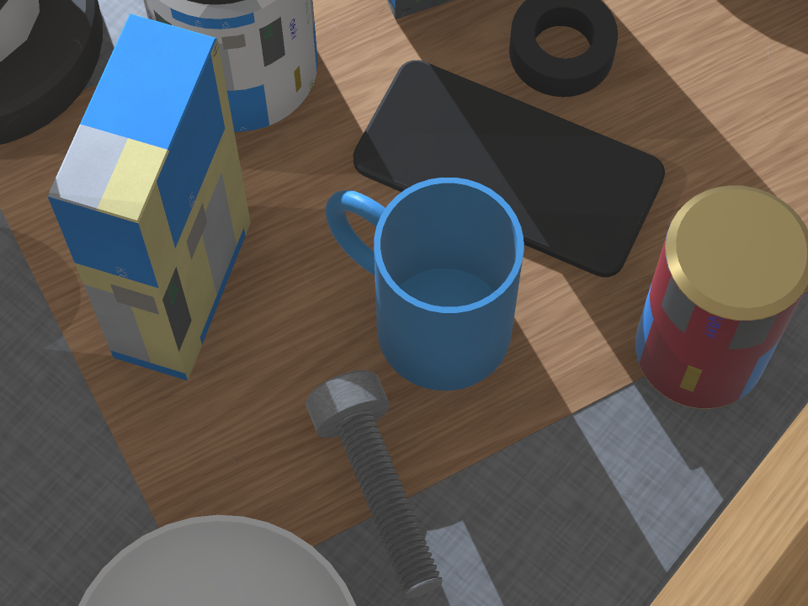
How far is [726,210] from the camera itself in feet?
2.617

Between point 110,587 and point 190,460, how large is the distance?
8.0cm

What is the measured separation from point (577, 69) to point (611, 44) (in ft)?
0.079

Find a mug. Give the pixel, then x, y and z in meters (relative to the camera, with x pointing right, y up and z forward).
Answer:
(439, 267), at (0.018, 0.018, 0.915)

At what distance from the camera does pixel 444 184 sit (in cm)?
83.0

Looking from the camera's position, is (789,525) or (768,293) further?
(789,525)

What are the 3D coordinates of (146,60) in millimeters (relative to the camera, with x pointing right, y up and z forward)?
(-109, 103, 759)

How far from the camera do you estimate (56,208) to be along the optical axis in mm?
743

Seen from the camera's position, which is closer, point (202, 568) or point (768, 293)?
point (768, 293)

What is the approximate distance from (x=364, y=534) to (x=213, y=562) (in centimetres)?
7.4

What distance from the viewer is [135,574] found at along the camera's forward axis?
2.749 ft

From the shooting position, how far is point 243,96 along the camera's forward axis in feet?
2.993

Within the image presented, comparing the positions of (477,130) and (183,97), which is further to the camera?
(477,130)

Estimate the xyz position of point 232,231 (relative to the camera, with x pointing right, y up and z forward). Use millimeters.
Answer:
(-86, 36, 896)

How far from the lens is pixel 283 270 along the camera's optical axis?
0.920 meters

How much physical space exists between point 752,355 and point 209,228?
0.261m

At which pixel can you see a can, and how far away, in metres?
[721,295], 0.781 metres

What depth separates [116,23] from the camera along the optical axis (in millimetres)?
980

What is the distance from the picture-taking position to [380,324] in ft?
2.869
